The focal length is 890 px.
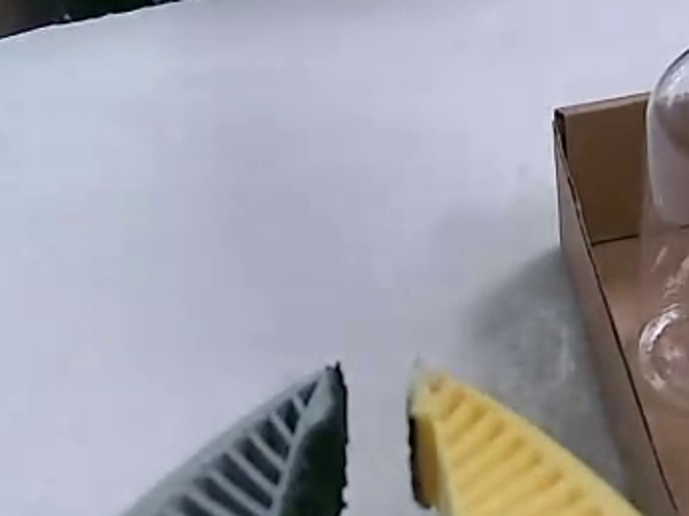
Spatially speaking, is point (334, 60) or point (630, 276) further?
point (334, 60)

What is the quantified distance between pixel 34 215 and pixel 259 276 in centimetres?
12.8

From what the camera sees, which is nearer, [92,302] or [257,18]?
[92,302]

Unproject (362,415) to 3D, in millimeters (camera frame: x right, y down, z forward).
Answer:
(6, 55, 316)

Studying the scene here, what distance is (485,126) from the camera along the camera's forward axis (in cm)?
42.1

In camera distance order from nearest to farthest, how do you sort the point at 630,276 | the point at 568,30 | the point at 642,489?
the point at 642,489 < the point at 630,276 < the point at 568,30

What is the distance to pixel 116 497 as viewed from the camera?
31.2cm

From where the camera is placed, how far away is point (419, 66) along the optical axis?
46.7 cm

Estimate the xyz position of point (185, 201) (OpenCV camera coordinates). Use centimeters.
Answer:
(-7.4, -2.6, 42.3)

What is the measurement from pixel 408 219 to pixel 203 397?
0.377 feet

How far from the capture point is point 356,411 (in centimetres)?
31.8

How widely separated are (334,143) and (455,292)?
119 mm

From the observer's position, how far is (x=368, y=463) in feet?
0.989

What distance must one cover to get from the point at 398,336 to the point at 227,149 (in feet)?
0.510

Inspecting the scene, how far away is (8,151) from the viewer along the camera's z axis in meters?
0.479

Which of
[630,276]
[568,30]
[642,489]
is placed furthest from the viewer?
[568,30]

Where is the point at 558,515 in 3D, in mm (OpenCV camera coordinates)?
(24, 29, 101)

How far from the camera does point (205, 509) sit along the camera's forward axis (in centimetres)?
10.1

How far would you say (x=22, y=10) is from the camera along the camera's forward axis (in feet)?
7.327

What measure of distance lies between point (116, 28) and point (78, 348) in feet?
0.854

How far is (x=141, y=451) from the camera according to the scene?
324 millimetres

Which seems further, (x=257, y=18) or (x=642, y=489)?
(x=257, y=18)

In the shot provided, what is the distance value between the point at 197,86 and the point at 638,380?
0.963 ft
